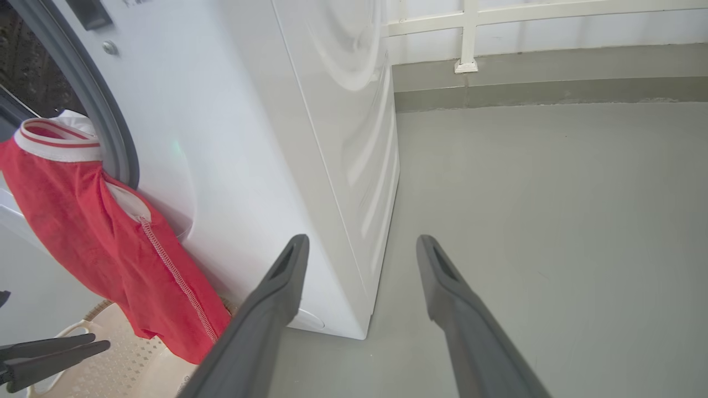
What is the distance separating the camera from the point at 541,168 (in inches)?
23.00

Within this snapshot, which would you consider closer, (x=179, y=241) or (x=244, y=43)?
(x=244, y=43)

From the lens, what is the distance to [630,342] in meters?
0.334

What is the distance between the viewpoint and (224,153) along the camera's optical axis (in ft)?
0.572

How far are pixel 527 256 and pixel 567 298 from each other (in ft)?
0.270

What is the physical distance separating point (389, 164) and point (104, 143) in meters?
0.400

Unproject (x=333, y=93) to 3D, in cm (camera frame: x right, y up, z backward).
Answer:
(-1.6, 9.3, -23.4)

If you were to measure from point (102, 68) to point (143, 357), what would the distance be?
491 mm

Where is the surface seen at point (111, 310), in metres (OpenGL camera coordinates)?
(-0.371, -0.170, -0.404)

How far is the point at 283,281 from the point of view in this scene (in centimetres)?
7.5

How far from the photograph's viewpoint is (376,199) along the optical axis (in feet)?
1.365

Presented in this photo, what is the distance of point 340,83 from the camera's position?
249 mm

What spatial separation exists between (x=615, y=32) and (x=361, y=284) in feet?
3.515

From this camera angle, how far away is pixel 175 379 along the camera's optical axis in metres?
0.424

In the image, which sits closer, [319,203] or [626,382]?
[319,203]

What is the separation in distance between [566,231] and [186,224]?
0.582 meters

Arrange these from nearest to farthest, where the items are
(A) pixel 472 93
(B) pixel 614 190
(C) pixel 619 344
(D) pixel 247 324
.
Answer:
(D) pixel 247 324 < (C) pixel 619 344 < (B) pixel 614 190 < (A) pixel 472 93

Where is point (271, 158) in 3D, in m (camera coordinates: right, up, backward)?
(-0.050, 0.026, -0.168)

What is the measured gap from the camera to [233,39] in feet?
0.405

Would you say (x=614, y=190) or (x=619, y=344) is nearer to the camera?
(x=619, y=344)

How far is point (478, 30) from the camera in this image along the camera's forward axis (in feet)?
2.731

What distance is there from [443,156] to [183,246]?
585 millimetres

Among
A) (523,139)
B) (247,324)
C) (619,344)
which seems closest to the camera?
(247,324)
